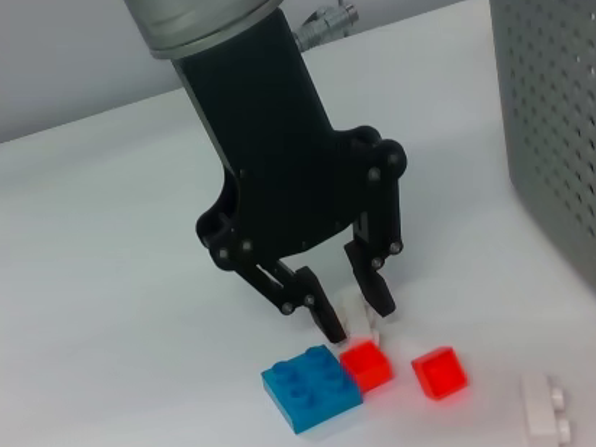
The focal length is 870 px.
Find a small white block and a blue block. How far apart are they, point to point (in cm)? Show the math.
Small white block: pixel (547, 428), depth ≈ 31.4 cm
Blue block: pixel (308, 385), depth ≈ 36.4 cm
Difference in the image plane ≈ 7.9 cm
Depth difference = 36.4 − 31.4 = 5.0 cm
Distance = √(difference in the image plane² + depth difference²) = √(7.9² + 5.0²) = 9.3 cm
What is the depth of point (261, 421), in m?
0.369
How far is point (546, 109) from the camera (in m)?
0.365
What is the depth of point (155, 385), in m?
0.405
